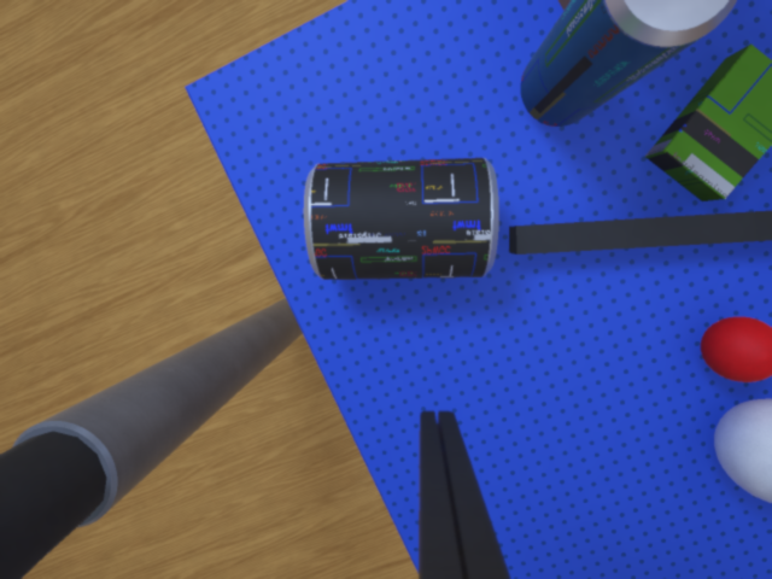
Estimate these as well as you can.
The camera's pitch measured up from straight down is 8°.
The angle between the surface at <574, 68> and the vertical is 0°.
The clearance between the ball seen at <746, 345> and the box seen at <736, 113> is 3.1in.
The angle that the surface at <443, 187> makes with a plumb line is 63°.
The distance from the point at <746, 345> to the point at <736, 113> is 5.7in.
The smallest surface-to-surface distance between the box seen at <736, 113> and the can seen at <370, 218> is 4.4in.
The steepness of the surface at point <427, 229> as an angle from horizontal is 10°.
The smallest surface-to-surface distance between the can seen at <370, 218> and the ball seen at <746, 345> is 6.2in.
